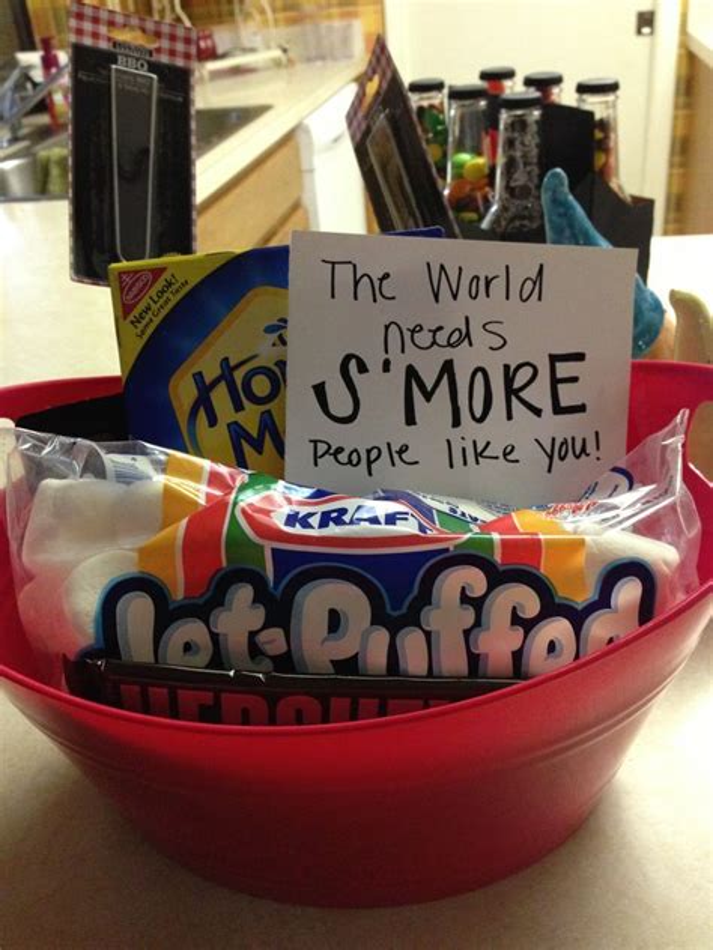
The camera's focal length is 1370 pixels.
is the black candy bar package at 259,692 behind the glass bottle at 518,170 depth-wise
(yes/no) No.
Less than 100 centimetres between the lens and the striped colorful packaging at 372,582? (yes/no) Yes.
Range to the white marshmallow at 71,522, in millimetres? 574 millimetres.
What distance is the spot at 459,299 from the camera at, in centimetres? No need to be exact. 64 centimetres.
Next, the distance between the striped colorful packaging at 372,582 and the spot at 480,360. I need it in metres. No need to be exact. 0.14 metres.
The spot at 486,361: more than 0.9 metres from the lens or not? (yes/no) No.
